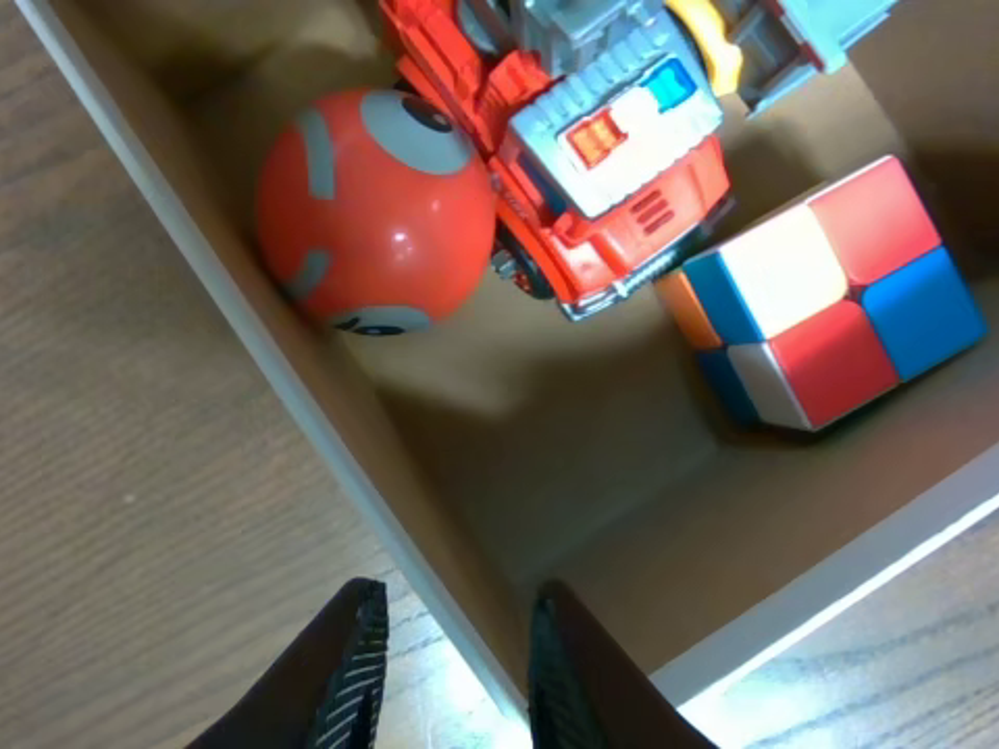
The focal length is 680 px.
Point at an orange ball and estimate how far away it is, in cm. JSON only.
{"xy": [373, 190], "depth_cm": 14.0}
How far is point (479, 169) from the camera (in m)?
0.15
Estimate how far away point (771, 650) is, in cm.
11.5
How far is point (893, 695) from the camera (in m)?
0.21
